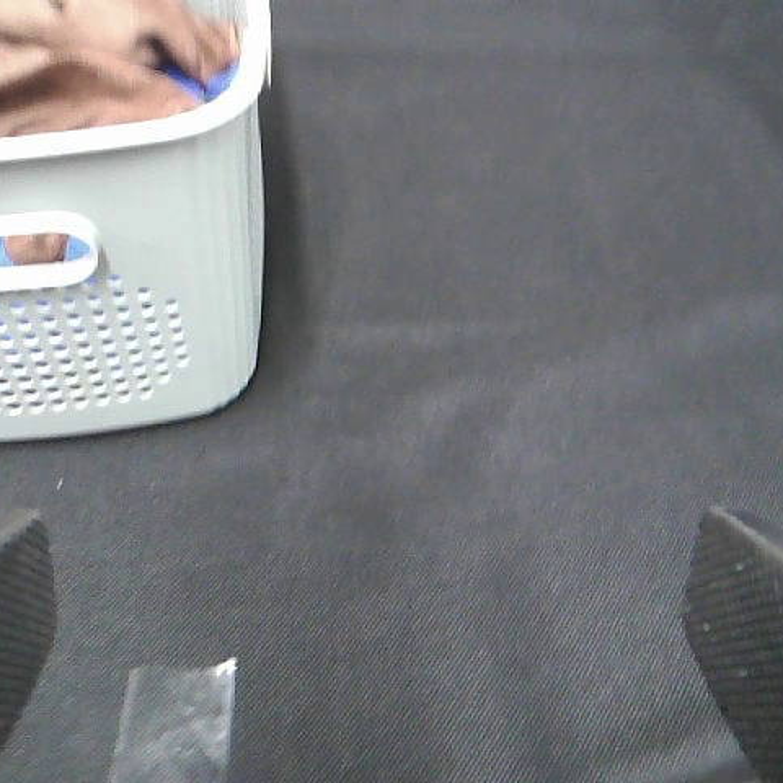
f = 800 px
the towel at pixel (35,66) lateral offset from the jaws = left: 17.8 centimetres
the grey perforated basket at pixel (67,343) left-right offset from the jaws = left: 13.2 centimetres
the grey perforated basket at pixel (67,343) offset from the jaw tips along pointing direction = 23.6 centimetres
